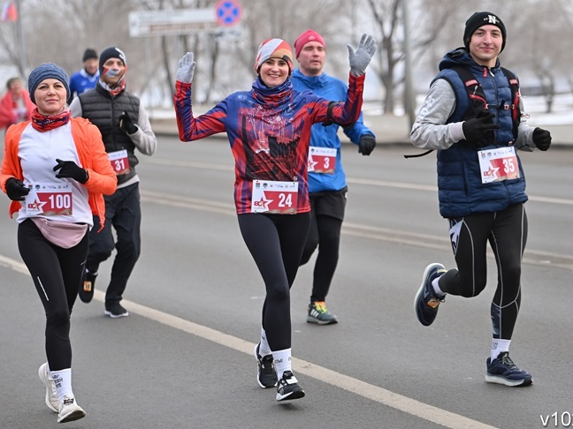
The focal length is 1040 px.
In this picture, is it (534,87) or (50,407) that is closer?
(50,407)

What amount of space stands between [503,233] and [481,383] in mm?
857

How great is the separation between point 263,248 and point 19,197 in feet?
4.32

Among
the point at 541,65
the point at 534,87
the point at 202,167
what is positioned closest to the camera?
the point at 202,167

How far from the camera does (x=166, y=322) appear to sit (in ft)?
25.4

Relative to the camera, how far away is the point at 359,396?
569 cm

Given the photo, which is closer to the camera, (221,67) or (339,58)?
(339,58)

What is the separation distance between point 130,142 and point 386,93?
37.4m

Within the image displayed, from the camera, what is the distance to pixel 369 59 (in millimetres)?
5511

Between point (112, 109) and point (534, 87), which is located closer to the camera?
point (112, 109)

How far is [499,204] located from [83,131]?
7.58 ft

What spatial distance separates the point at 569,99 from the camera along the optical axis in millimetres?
61582

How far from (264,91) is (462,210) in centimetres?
127

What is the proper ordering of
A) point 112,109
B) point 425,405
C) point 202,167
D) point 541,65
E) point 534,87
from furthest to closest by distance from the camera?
point 534,87 > point 541,65 > point 202,167 > point 112,109 > point 425,405

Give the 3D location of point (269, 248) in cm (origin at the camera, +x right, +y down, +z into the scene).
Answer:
(-9, 18, 559)

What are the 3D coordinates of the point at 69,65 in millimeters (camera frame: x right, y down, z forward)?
(-13292, -9123, 63534)

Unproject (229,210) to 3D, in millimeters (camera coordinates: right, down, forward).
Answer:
(-771, -54, 14018)

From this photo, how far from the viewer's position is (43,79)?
5.52 metres

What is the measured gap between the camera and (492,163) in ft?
18.7

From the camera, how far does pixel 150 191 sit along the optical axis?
16.6m

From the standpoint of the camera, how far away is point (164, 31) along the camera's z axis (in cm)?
3892

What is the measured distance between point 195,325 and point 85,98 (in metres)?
1.90

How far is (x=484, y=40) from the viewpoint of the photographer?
568 cm
